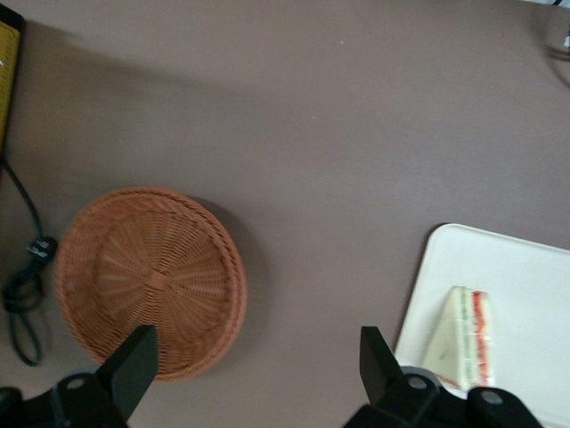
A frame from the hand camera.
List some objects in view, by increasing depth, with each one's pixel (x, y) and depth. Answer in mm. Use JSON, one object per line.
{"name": "white tray", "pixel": [526, 283], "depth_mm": 503}
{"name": "brown wicker basket", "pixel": [134, 257], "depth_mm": 538}
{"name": "black coiled cable", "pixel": [23, 292], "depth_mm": 577}

